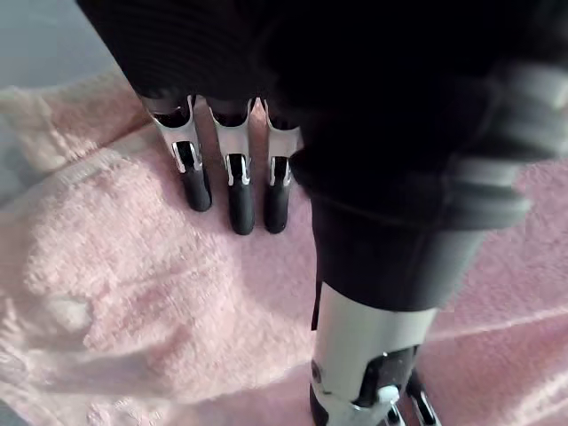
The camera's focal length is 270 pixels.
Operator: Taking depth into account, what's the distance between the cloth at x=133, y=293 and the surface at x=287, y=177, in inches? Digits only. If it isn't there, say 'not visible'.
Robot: 3.7
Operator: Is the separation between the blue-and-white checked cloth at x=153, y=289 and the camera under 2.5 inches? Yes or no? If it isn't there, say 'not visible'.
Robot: not visible
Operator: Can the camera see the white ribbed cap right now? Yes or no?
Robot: No.
